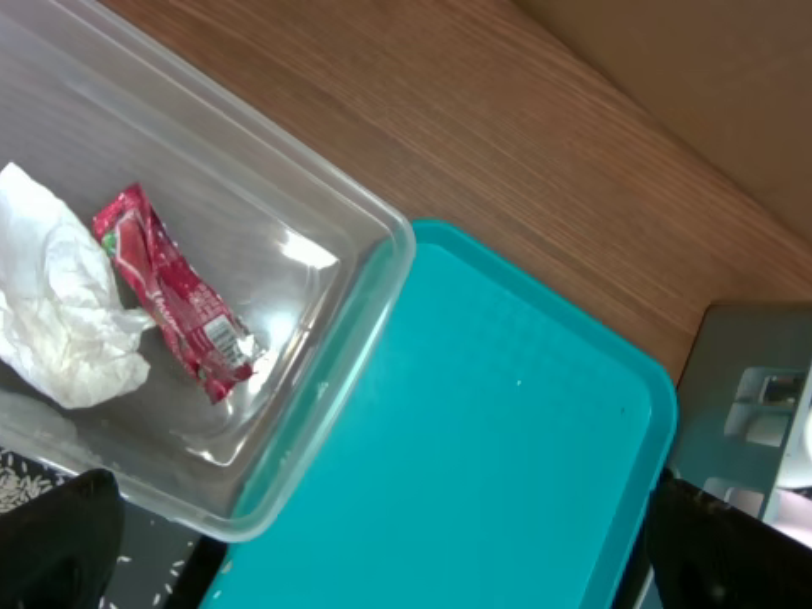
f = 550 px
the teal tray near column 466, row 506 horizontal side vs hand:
right
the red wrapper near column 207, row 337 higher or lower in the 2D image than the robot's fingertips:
higher
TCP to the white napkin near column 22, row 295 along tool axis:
188 millimeters
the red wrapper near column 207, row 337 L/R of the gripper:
left
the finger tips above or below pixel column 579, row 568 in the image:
above
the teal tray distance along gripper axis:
230 millimeters
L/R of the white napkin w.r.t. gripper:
left
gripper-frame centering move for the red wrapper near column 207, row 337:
left: 106 millimeters / down: 85 millimeters
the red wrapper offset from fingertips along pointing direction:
209 millimeters
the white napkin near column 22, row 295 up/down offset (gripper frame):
down: 48 millimeters
